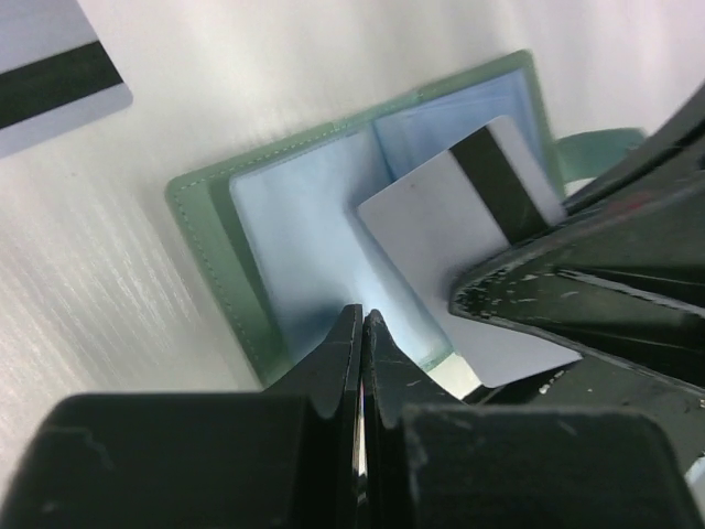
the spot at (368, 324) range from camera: 0.128 m.
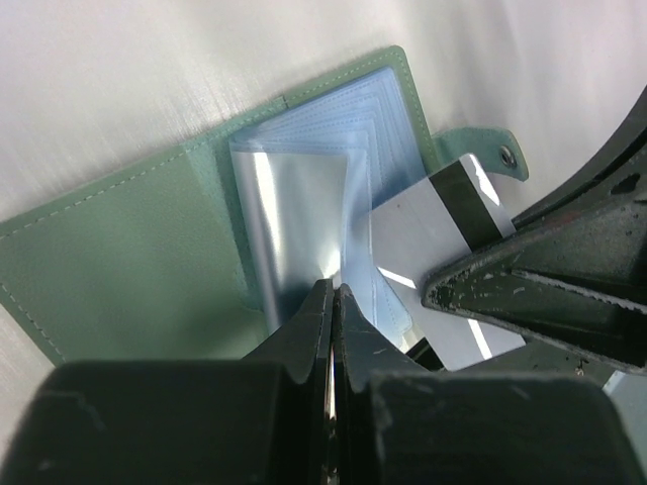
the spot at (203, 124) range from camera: 0.130 m.
